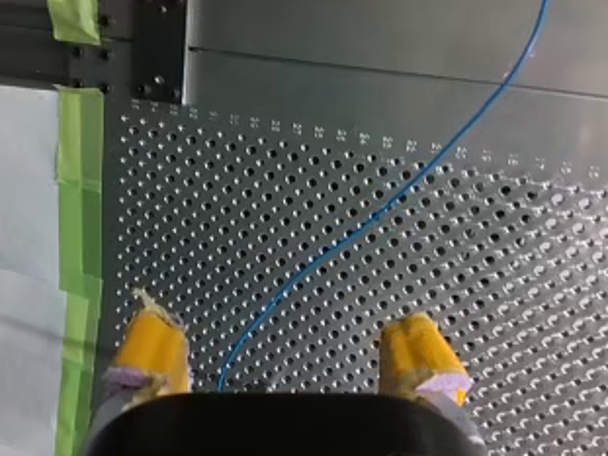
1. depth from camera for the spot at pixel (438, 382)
0.113 metres.
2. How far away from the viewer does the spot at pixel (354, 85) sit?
0.500 metres.
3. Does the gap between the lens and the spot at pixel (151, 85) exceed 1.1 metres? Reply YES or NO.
NO.
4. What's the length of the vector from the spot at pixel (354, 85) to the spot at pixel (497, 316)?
0.232 metres.
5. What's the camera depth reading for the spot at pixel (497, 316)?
0.515 metres.
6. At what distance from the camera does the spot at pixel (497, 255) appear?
0.503 metres.
